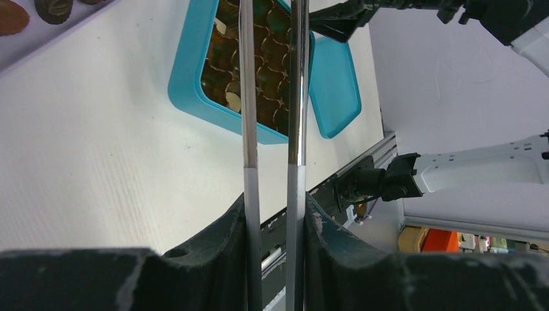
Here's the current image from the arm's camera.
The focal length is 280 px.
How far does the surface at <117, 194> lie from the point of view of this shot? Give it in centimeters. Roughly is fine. Roughly 27cm
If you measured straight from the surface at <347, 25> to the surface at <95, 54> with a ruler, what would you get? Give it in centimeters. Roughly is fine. Roughly 28cm
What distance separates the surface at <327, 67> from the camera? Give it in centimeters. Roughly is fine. Roughly 57cm
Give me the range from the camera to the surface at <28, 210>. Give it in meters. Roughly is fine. Roughly 0.22m
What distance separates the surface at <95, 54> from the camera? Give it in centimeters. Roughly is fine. Roughly 26cm
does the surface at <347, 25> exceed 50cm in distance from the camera No
